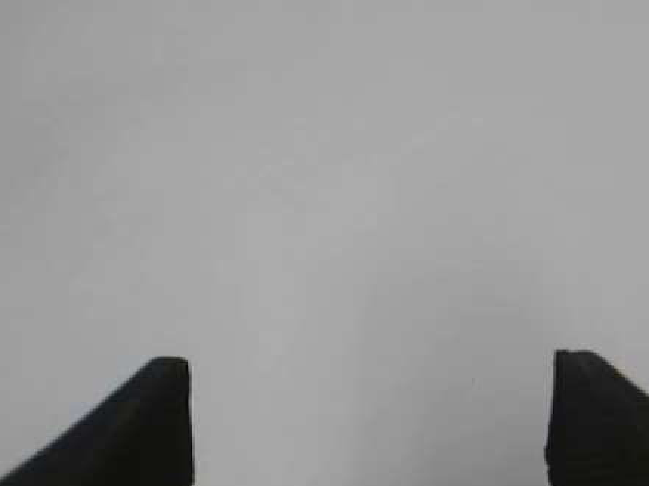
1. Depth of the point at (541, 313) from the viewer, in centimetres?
38.8cm
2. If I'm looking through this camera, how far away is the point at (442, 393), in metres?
0.366m
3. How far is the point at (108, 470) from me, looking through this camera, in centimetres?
8.9cm
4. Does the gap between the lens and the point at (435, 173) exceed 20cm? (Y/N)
Y
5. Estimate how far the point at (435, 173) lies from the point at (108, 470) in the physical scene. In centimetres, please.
38.7cm
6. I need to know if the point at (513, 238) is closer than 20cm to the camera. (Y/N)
N
